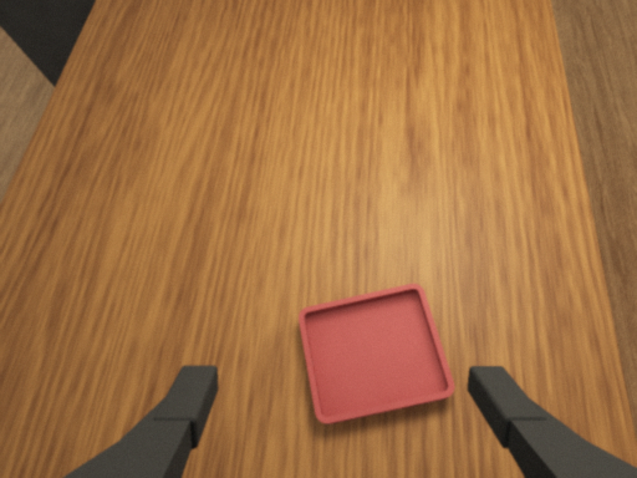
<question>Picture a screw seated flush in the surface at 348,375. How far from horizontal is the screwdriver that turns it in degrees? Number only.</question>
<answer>90</answer>
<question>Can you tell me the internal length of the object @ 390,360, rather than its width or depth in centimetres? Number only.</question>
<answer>13.3</answer>
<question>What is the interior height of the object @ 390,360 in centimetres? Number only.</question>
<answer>1.6</answer>
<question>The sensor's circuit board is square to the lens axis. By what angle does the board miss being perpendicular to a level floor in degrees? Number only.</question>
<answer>64</answer>
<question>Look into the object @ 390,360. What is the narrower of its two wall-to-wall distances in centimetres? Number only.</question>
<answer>11.2</answer>
